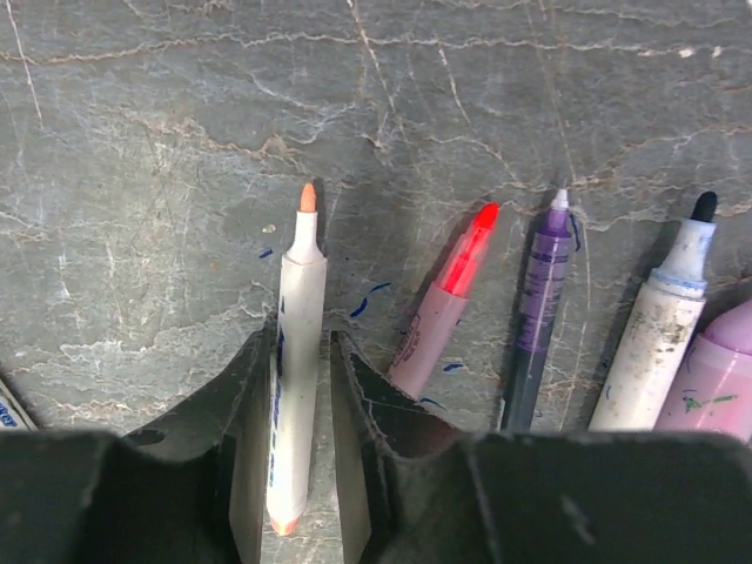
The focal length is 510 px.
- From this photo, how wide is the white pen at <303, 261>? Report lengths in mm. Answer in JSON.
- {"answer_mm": 12}
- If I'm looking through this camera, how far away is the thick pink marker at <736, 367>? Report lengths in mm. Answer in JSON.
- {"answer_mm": 136}
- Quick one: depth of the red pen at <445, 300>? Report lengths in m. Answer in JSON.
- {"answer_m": 0.137}
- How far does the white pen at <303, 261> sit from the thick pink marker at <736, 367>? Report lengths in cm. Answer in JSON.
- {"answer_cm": 12.0}
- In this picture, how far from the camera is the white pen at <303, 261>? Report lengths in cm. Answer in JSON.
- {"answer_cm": 13.6}
